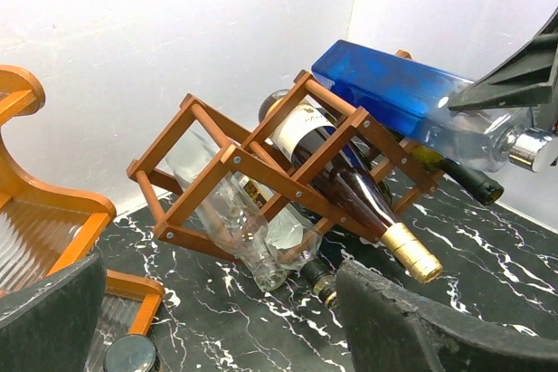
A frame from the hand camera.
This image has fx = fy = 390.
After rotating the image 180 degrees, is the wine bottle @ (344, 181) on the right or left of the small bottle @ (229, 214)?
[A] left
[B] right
A

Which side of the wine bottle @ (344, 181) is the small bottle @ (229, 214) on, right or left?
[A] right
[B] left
B

